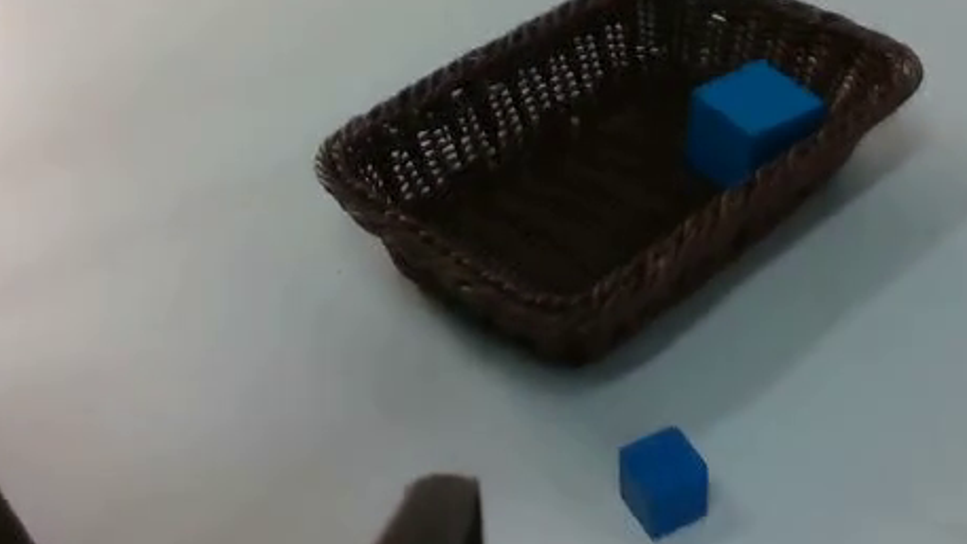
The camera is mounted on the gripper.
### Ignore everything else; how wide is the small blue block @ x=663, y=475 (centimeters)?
3.6

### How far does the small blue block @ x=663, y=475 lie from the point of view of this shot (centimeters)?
52.1

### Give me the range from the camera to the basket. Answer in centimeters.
70.9

